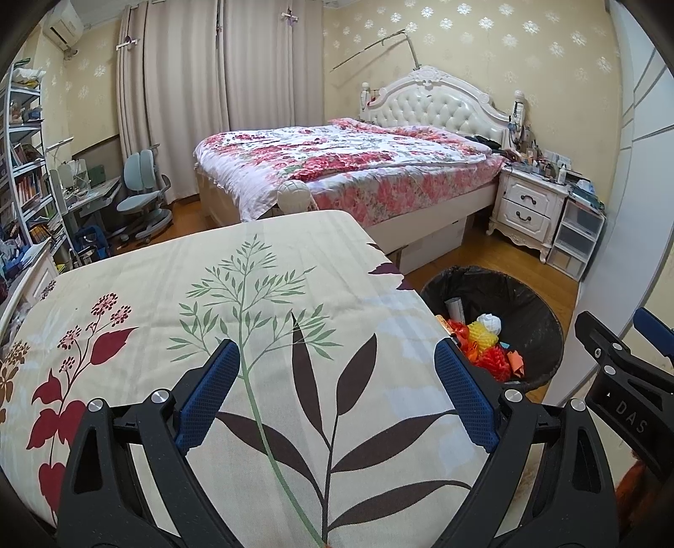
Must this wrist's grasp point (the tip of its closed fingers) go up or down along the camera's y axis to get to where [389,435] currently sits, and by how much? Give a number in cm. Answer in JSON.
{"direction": "down", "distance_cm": 8.8}

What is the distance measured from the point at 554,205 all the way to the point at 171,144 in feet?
11.07

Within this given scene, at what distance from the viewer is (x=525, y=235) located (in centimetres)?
149.5

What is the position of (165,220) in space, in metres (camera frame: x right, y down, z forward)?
(-1.574, -0.476, 1.961)

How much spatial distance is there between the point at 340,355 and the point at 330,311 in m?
0.06

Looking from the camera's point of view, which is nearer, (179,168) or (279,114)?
(179,168)

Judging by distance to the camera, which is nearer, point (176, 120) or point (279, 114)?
point (176, 120)

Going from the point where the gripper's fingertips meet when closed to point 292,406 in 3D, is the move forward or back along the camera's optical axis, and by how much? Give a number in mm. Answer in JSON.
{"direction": "forward", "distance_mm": 55}

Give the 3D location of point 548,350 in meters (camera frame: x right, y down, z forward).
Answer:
(0.337, 0.124, 0.302)

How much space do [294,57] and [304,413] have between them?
345.7cm

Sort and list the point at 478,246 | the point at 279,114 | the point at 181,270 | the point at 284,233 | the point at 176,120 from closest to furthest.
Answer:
the point at 181,270, the point at 284,233, the point at 478,246, the point at 176,120, the point at 279,114

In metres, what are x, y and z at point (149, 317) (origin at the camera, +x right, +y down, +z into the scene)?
(-0.235, 0.056, 0.259)

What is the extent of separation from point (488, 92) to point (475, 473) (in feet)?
8.19

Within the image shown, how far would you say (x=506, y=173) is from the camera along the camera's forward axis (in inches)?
56.17

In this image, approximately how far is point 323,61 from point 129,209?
2.87 m

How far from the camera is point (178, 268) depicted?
0.35 metres

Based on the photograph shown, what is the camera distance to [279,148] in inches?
45.96

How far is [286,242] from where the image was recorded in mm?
399

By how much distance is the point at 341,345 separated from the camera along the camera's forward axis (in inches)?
9.42

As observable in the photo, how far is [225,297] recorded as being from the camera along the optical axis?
0.29m

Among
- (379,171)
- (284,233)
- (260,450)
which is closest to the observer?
(260,450)

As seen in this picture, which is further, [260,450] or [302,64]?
[302,64]

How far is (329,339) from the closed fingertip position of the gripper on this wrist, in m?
0.12

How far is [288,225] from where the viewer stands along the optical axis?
450mm

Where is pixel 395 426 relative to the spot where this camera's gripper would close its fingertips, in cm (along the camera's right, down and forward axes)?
(4.5, 8.4, 4.2)

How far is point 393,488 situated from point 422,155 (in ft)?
4.03

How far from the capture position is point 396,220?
1020 mm
